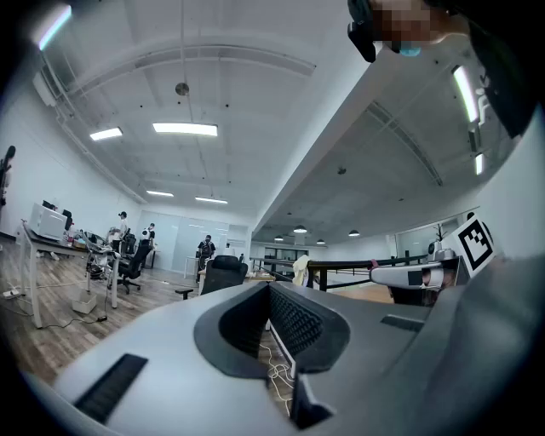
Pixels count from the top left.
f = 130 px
(1) Is the camera closer to the spot at pixel 197,192 than to the spot at pixel 266,238? Return a boolean.
Solution: True
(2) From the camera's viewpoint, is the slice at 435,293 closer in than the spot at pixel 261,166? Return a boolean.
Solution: Not in the image.
(3) Depth of the spot at pixel 271,130 from the viewer? Use m.
Solution: 2.61 m.
(4) What's the range from the camera to the chair at 222,274? Use m.
Solution: 1.40 m.
